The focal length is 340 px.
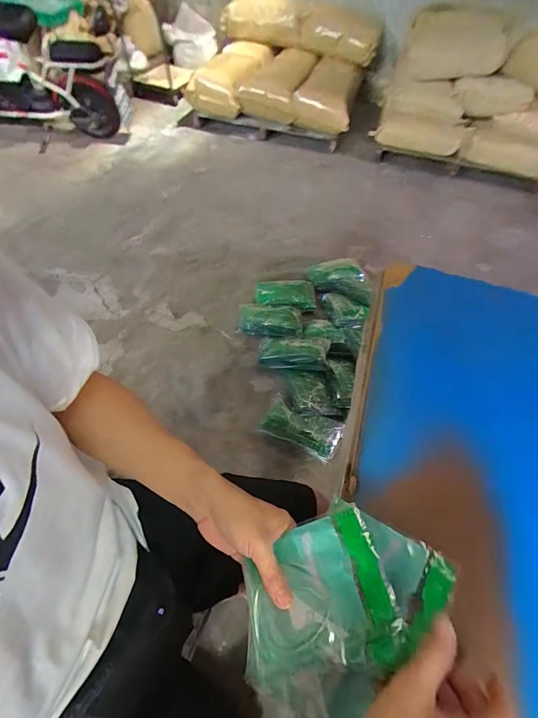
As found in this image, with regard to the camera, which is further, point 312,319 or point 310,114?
point 310,114

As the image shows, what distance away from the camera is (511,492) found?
0.470 metres

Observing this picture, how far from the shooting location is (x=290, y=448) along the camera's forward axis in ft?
3.720

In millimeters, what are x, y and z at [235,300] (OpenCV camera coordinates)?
(-148, -258, 1527)

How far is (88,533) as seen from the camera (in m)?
0.362

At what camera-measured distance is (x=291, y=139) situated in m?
2.198

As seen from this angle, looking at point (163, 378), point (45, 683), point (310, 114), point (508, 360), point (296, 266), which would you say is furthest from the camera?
point (310, 114)

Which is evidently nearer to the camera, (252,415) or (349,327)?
(252,415)

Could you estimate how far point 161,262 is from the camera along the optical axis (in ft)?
5.659

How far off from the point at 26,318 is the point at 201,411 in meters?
0.972

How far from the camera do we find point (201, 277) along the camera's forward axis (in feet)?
5.423

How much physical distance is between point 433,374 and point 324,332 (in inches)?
34.06

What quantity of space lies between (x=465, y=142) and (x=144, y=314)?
5.458 ft

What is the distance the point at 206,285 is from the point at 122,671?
1.427 metres

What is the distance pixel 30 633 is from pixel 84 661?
4.00 inches

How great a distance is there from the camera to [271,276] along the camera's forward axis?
158.8 cm

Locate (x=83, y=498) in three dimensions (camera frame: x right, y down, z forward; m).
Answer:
(-0.189, 0.142, 0.351)

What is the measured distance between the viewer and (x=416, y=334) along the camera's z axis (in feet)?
1.780

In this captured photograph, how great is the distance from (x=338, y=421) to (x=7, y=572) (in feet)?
3.295

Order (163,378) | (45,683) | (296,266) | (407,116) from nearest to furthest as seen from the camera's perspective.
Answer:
1. (45,683)
2. (163,378)
3. (296,266)
4. (407,116)

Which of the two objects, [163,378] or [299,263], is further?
[299,263]

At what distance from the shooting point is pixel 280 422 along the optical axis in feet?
3.797

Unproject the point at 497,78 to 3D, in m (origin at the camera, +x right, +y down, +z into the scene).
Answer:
(0.927, -1.137, 1.398)
